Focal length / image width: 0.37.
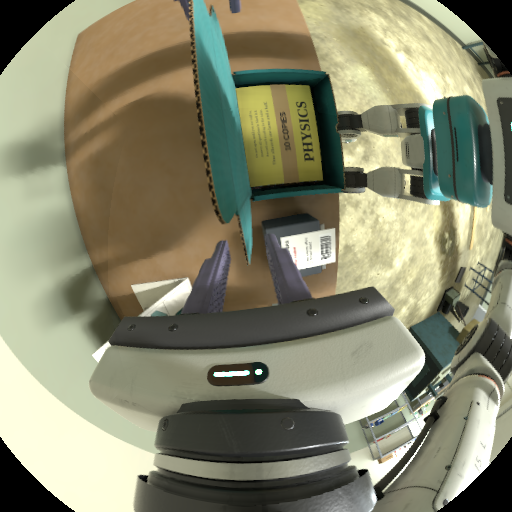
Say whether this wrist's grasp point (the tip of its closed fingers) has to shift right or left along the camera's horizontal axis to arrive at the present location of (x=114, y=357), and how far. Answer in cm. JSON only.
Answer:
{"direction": "left", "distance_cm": 4.8}

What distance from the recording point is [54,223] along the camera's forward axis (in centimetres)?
28.8

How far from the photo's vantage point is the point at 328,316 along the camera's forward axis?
0.220ft

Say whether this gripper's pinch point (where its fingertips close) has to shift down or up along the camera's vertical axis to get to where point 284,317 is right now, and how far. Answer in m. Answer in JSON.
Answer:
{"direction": "down", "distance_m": 0.034}

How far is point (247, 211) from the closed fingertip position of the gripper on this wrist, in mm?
67

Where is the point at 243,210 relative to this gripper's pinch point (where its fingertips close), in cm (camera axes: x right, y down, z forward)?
(-0.4, -4.1, -0.2)

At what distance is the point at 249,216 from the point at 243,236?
0.096 m

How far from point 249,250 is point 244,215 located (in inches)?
1.74

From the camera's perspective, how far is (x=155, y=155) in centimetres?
33.7

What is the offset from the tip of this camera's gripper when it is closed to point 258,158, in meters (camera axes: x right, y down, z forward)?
(0.014, -0.173, 0.115)

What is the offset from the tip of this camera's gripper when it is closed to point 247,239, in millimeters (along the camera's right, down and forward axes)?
(0, -9, 12)

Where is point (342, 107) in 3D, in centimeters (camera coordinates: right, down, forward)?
(58.3, -100.1, 90.1)

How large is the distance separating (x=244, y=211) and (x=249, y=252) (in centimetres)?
5.0

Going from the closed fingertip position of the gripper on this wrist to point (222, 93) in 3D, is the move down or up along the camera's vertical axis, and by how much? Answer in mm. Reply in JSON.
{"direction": "up", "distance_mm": 142}

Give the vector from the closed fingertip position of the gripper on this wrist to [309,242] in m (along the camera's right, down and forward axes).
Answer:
(0.115, -0.017, 0.155)

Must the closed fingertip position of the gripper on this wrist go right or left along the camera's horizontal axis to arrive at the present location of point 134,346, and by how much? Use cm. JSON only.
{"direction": "left", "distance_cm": 4.3}

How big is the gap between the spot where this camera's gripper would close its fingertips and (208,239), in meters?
0.242

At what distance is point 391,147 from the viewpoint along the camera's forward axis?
100.8cm

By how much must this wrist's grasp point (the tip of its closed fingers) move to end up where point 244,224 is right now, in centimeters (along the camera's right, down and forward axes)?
(-0.3, -2.4, -0.5)

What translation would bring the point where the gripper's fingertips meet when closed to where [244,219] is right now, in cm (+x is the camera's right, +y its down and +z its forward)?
(-0.3, -3.1, -0.1)
